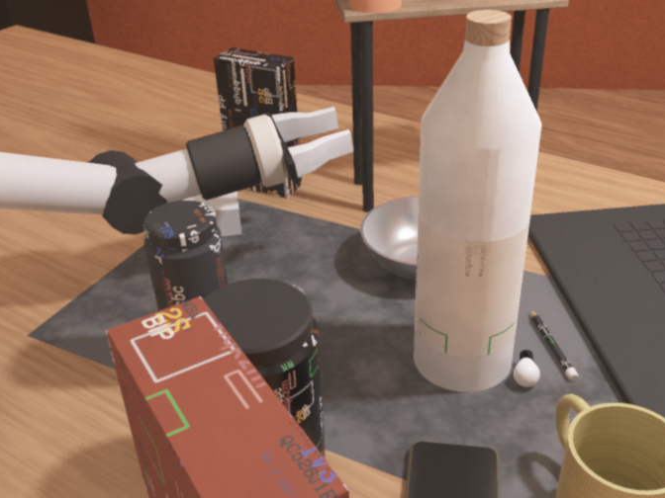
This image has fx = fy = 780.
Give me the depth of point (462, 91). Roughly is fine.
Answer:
54 cm
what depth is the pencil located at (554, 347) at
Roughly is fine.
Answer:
70 cm
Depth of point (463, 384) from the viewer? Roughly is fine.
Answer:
66 cm
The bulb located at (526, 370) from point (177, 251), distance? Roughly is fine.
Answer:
31 cm
